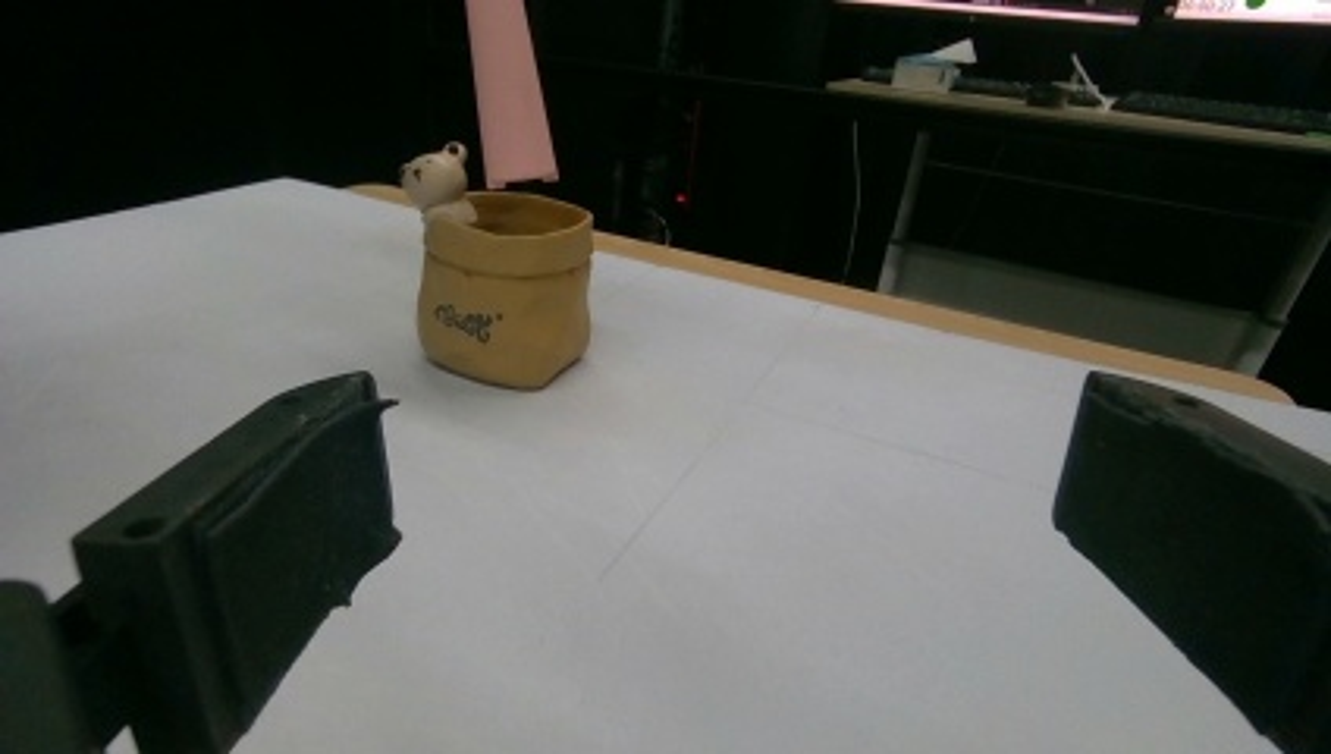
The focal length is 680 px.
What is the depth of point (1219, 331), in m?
1.38
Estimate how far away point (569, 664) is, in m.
0.19
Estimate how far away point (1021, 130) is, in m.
0.98
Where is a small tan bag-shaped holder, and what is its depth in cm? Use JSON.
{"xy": [506, 274], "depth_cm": 29.6}
